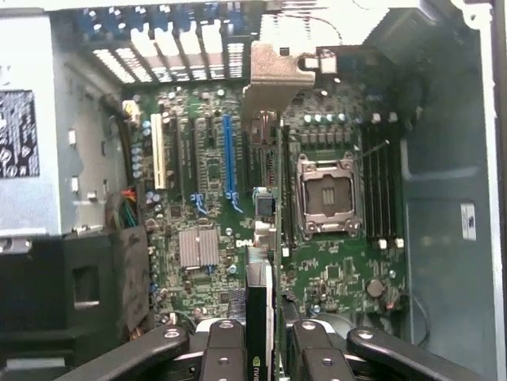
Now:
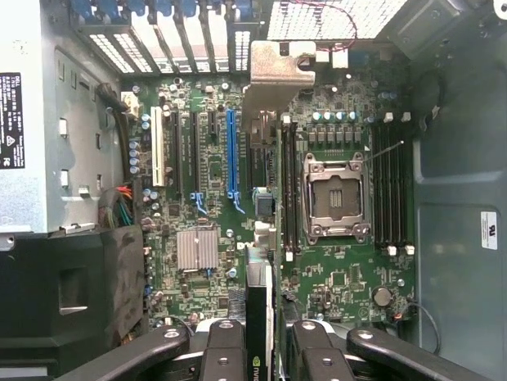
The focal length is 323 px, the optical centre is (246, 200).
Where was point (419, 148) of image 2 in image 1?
[405, 147]
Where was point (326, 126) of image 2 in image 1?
[317, 128]
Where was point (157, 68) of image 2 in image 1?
[156, 77]
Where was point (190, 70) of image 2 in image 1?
[187, 78]
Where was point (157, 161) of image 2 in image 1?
[158, 165]
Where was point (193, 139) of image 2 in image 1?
[192, 144]
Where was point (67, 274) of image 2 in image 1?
[80, 272]
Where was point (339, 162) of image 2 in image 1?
[331, 162]
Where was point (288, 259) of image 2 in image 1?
[284, 254]
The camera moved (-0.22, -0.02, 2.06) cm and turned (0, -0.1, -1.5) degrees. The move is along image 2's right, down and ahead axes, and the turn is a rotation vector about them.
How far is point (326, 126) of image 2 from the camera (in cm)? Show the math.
Same point in image 1: (317, 128)
Lens distortion: small
Without the rotation = (317, 128) rotated by (0, 0.1, 1.5) degrees = (319, 130)
Parallax in x = 319 - 326 = -7 px, too small to triangulate
Estimated depth: about 36.4 cm
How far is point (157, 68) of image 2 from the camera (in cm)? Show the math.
Same point in image 1: (156, 77)
Lens distortion: small
Without the rotation = (156, 77) rotated by (0, 0.1, 1.5) degrees = (160, 75)
Parallax in y = 75 - 68 = 7 px, too small to triangulate
Estimated depth: about 34.2 cm
